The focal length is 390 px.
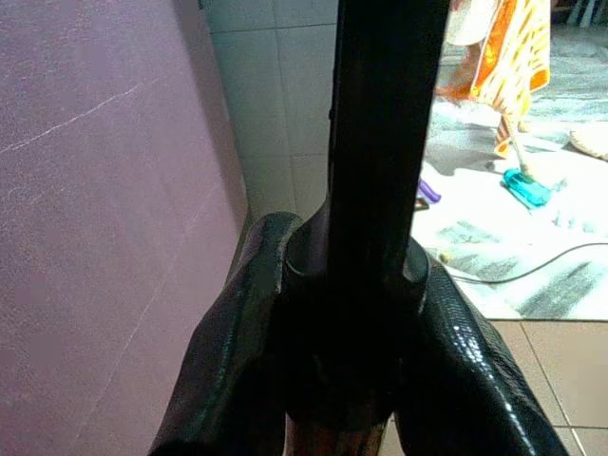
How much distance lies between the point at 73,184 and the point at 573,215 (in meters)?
1.492

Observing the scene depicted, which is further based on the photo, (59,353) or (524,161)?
(524,161)

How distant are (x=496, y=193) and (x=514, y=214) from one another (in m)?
0.136

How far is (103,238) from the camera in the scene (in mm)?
302

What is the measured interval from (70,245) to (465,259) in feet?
3.696

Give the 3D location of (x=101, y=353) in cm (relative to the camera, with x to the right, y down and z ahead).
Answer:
(-15.4, 9.6, 29.1)

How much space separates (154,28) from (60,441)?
0.376m

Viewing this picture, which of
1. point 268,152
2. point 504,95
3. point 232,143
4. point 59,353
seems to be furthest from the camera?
point 504,95

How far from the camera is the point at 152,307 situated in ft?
1.188

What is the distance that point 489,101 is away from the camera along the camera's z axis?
1.392 meters

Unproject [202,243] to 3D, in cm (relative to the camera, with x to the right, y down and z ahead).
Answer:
(-12.9, 2.2, 48.6)

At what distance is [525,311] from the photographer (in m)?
1.014

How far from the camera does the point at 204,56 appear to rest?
0.540m

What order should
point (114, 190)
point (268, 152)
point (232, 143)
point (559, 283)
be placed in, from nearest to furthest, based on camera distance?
point (114, 190), point (232, 143), point (268, 152), point (559, 283)

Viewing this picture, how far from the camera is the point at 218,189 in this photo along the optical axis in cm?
56.0

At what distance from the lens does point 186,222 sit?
1.456 feet

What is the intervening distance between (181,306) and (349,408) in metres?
0.383

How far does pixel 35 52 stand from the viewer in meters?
0.252

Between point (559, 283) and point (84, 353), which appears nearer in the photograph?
point (84, 353)

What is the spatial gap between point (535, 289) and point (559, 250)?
20.7 cm

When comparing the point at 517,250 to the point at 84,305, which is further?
the point at 517,250

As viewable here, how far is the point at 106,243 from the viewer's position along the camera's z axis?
30.6cm

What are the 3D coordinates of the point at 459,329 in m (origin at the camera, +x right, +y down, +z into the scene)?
(0.024, 0.016, 0.060)
